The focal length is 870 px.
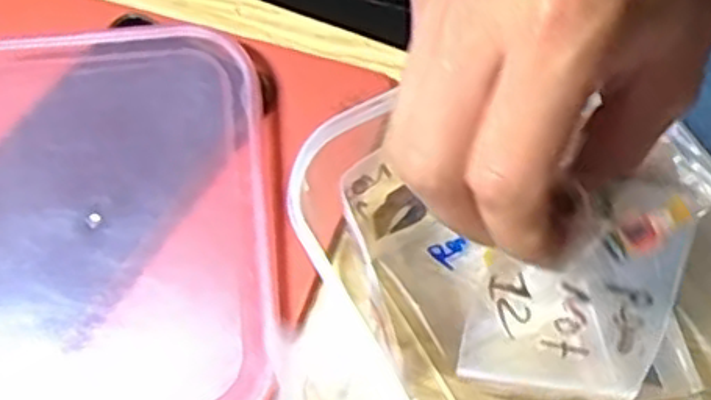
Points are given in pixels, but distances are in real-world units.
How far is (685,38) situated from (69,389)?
0.23 metres

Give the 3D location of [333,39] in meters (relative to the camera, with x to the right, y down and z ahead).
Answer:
(-0.010, -0.072, 0.396)

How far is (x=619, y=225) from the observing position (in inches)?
10.04

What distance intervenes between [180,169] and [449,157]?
14.0 centimetres

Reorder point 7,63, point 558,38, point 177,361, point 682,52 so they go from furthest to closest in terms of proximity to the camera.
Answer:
point 7,63
point 177,361
point 682,52
point 558,38

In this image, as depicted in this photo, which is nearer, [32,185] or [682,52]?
[682,52]

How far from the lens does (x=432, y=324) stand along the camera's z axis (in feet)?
1.08

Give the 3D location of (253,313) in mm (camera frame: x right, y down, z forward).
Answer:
(-37, 42, 324)

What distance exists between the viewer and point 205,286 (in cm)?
32.8

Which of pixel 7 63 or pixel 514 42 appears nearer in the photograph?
pixel 514 42

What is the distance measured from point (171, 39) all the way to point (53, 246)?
0.10 meters

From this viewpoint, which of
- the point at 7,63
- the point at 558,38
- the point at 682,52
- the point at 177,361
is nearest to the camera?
the point at 558,38

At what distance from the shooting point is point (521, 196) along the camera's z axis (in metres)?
0.23

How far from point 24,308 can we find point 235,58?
12.7 centimetres

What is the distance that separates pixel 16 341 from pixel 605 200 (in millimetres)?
207

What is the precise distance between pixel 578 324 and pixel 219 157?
0.512 ft

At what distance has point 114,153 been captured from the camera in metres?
0.34

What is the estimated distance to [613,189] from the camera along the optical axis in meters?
0.26

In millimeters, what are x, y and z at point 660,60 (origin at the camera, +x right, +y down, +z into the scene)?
(85, -39, 241)

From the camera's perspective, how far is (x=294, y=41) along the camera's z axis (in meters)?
0.39

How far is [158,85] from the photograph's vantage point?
35.6 cm

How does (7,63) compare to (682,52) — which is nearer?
(682,52)

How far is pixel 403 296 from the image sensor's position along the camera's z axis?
33.4 centimetres
